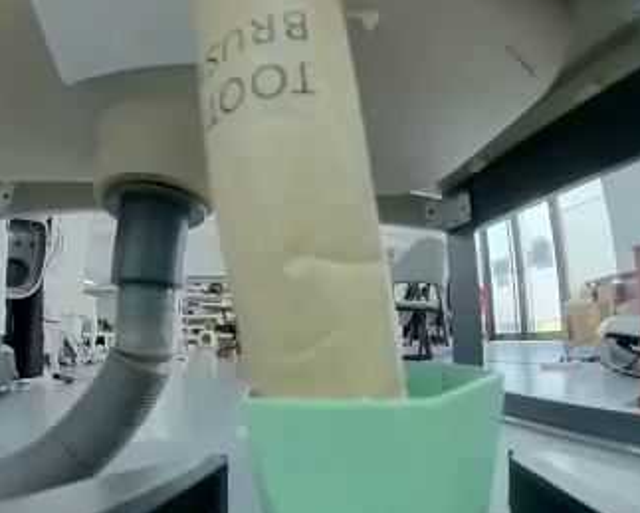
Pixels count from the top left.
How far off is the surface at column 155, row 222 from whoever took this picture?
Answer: around 155 millimetres
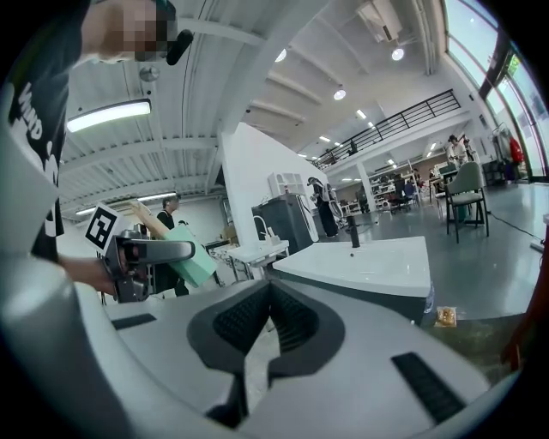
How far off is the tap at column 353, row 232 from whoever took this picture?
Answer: around 630 millimetres
